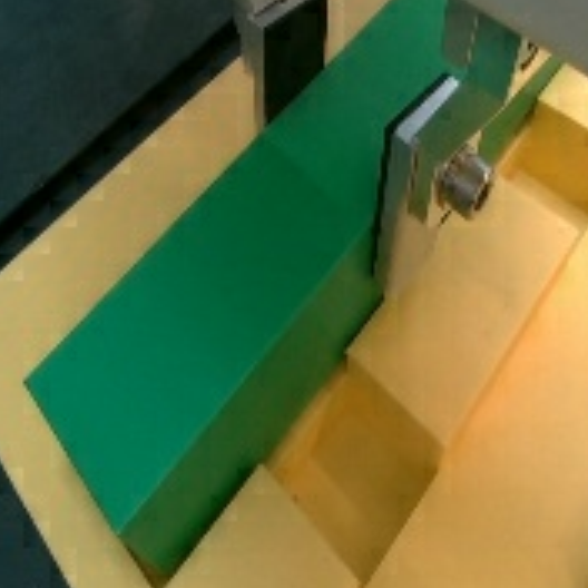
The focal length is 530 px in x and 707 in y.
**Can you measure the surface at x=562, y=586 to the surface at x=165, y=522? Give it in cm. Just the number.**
9

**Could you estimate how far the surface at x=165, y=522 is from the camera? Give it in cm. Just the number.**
11

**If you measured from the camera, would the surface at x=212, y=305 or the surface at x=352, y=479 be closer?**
surface at x=212, y=305

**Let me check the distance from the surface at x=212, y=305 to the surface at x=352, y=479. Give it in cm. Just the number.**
6

